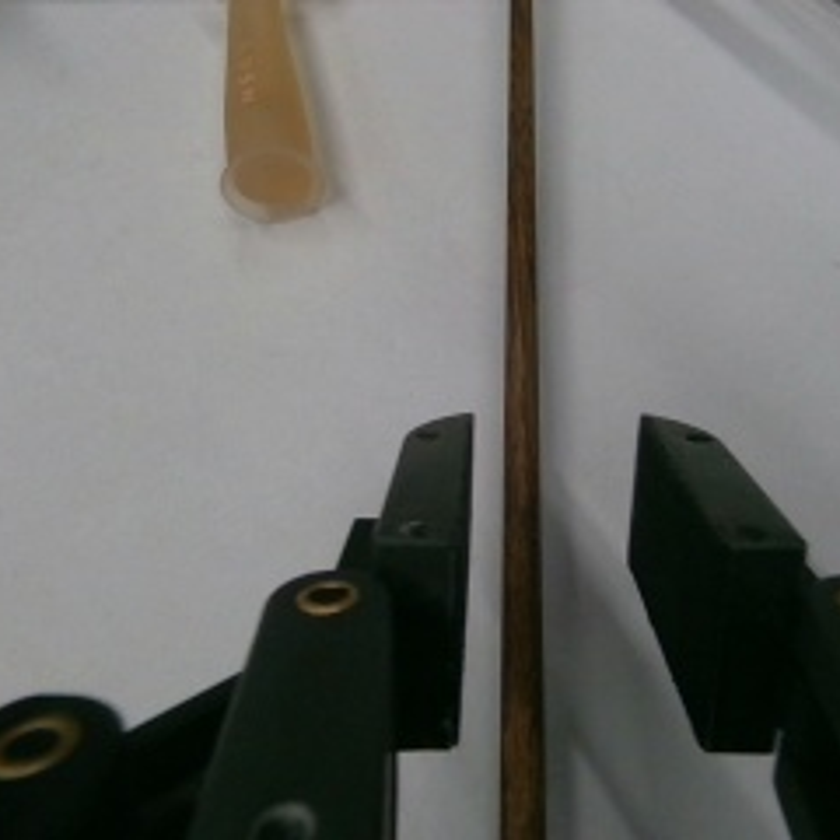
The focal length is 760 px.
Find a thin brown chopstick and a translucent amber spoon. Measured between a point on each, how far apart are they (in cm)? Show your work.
Thin brown chopstick: at (519, 264), depth ≈ 15.3 cm
Translucent amber spoon: at (267, 120), depth ≈ 15.6 cm
Offset across the image ≈ 6.0 cm
Depth offset = 15.6 - 15.3 = 0.3 cm
Total distance = √(offset across the image² + depth offset²) = √(6.0² + 0.3²) = 6.0 cm
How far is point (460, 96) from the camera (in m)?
0.177
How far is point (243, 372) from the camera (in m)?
0.150
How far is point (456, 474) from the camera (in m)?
0.087
